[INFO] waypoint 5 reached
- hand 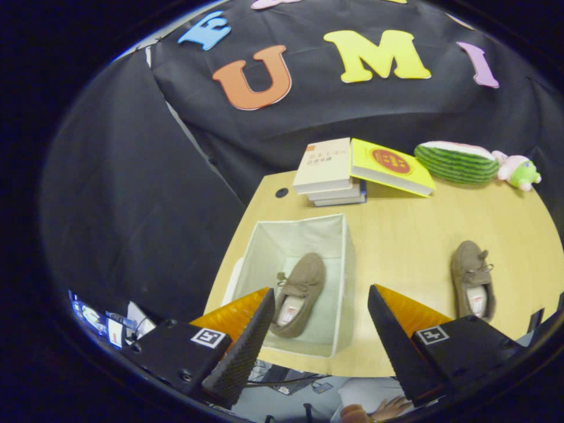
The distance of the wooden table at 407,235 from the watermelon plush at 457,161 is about 31 cm.
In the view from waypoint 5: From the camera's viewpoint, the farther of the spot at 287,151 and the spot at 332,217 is the spot at 287,151.
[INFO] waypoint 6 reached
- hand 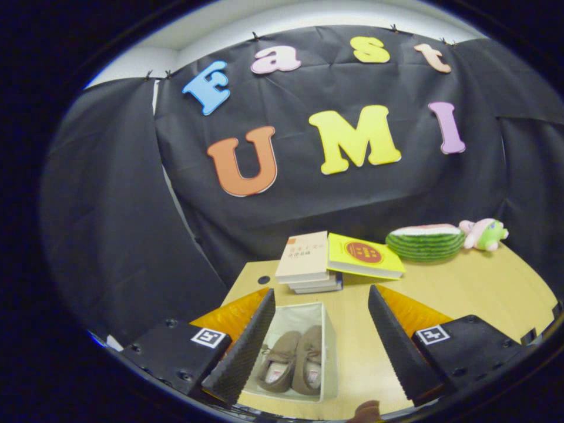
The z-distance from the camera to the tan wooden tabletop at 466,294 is 31 cm.
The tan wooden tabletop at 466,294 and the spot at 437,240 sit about 24 cm from each other.
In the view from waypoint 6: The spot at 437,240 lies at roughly 48 cm from the camera.
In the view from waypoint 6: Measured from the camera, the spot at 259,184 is 87 cm away.
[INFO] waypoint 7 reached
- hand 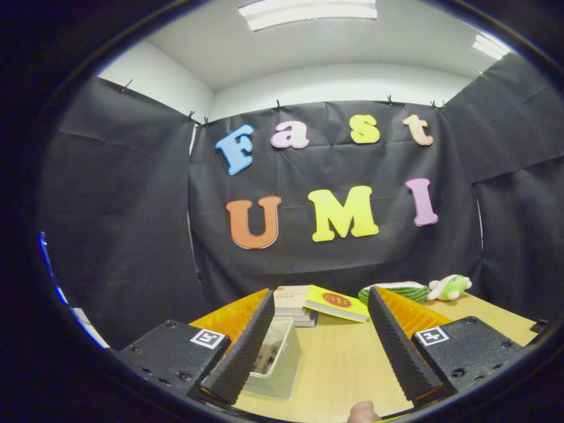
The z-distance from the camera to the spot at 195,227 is 115 cm.
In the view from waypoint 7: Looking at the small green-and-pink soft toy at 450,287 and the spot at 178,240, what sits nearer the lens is the small green-and-pink soft toy at 450,287.
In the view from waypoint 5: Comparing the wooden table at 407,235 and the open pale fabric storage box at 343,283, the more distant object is the wooden table.
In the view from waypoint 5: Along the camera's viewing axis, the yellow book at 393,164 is 49 cm out.
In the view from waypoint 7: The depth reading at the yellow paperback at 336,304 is 65 cm.
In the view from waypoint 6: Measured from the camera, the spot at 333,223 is 86 cm away.
